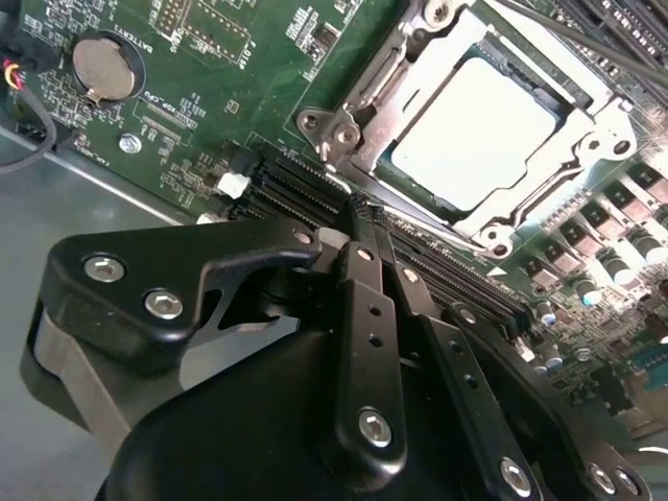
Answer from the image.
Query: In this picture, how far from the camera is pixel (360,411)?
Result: roughly 64mm
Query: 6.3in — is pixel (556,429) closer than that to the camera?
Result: yep
